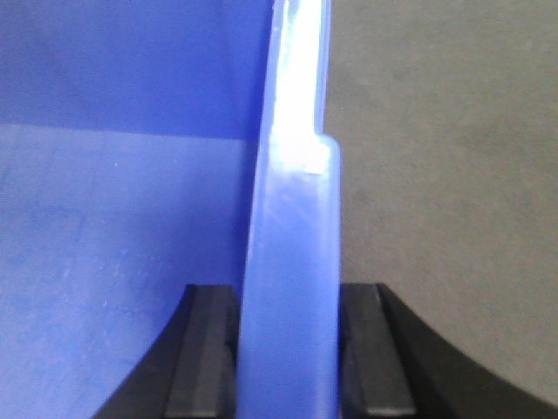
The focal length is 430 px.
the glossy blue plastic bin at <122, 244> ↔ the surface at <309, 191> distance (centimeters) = 21.0
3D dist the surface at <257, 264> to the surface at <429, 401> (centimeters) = 4.8
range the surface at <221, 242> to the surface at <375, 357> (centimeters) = 20.8
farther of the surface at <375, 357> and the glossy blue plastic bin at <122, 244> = glossy blue plastic bin at <122, 244>
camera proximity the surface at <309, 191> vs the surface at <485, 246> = surface at <309, 191>
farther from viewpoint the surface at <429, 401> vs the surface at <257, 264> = surface at <257, 264>
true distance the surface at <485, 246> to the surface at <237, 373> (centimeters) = 32.8
